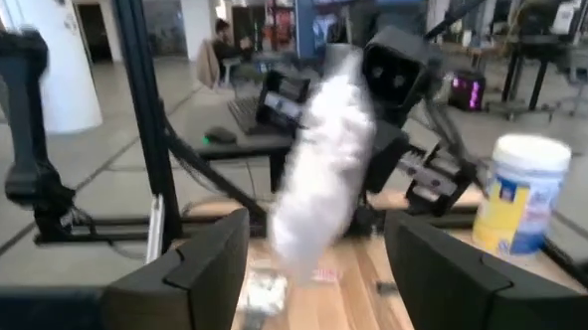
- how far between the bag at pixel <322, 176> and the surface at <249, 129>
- 977 millimetres
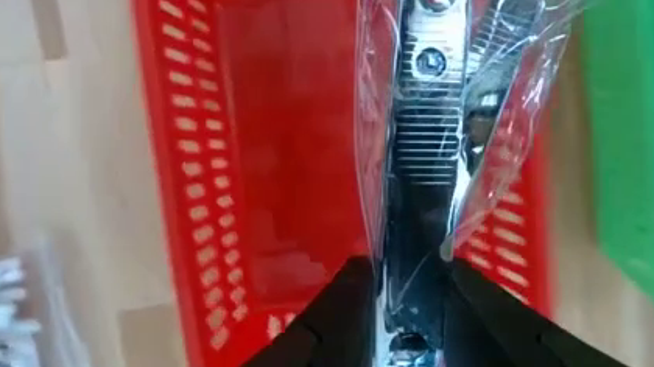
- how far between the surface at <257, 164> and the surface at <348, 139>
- 36 millimetres
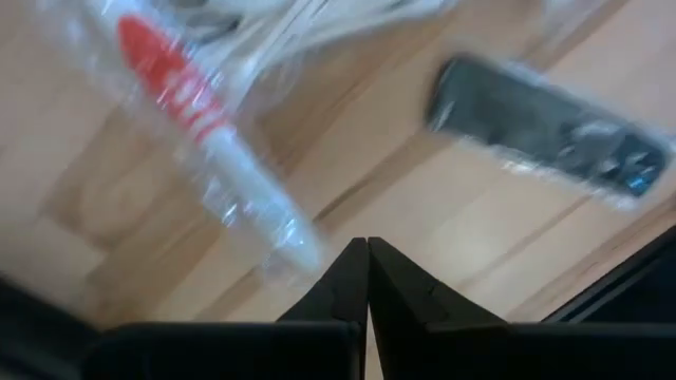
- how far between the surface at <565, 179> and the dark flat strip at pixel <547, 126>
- 32 millimetres
